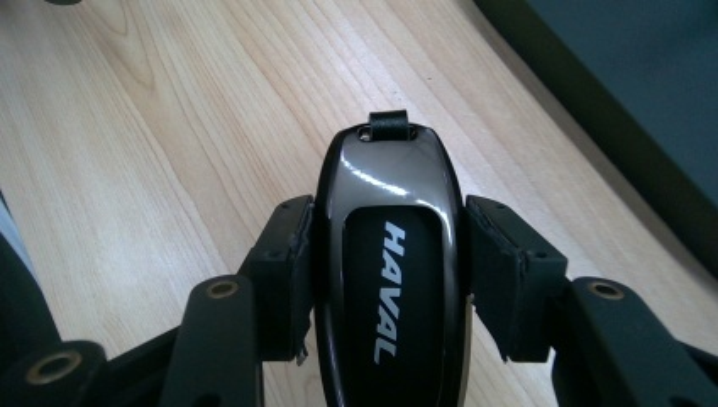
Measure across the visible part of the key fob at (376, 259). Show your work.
Physical size: about 3.2 cm
Edges: (315, 261), (458, 257)
Apparent size = sqrt((458 - 315)^2 + (261 - 257)^2) = 143 px
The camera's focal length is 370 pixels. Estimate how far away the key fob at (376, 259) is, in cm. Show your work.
Distance from the camera = focal length * physical size / apparent size = 370 * 3.2 / 143 = 8.3 cm
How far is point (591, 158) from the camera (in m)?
0.168
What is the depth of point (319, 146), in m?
0.184
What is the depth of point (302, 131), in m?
0.187
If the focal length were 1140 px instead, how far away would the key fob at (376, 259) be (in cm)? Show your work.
Distance from the camera = focal length * physical size / apparent size = 1140 * 3.2 / 143 = 25.5 cm
